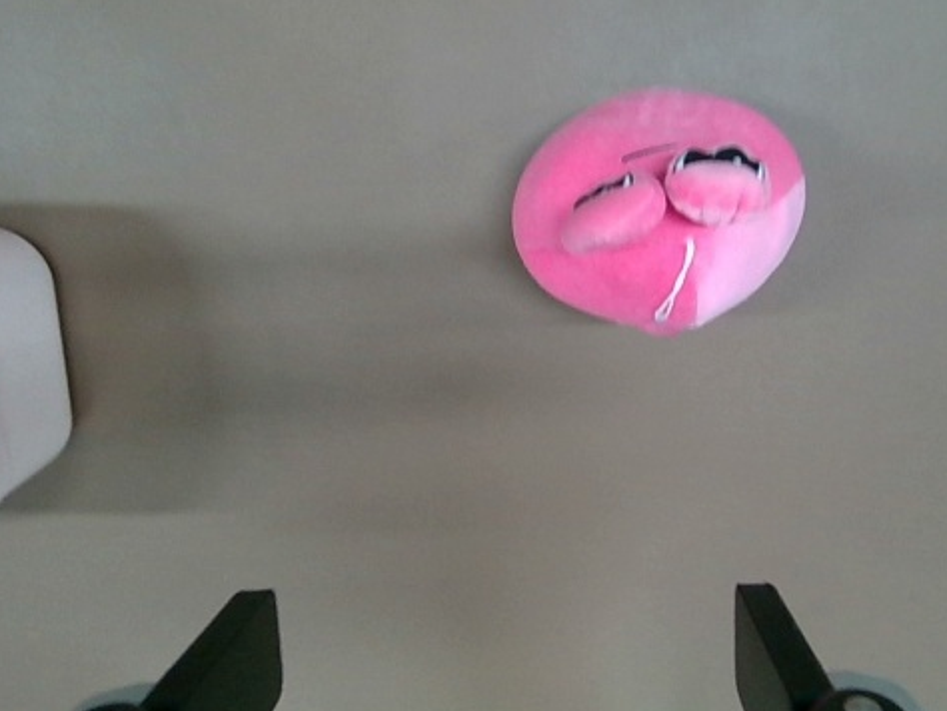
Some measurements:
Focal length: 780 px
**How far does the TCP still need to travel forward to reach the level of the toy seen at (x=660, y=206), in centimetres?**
Roughly 25.8 cm ahead of the tips.

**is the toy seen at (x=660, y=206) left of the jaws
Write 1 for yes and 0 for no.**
0

